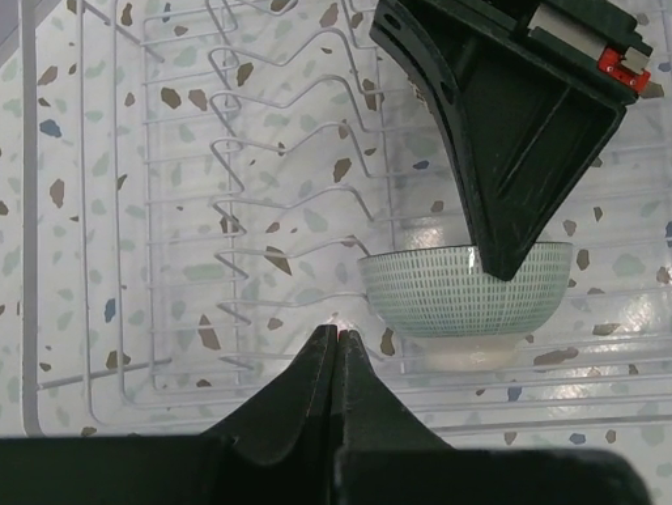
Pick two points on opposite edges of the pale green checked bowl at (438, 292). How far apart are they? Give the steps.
True size ~ 9.3 cm
Edge pixels: (367, 296), (564, 289)
Size in pixels = sqrt((564 - 367)**2 + (296 - 289)**2) = 197 px
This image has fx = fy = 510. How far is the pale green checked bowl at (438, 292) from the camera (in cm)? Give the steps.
Distance = focal length * true size / size in pixels = 510 * 9.3 / 197 = 24.1 cm
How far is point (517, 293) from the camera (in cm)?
22.3
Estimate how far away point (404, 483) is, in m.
0.03
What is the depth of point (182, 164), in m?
0.38
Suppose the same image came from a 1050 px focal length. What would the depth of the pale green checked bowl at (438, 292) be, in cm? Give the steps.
Distance = focal length * true size / size in pixels = 1050 * 9.3 / 197 = 49.6 cm
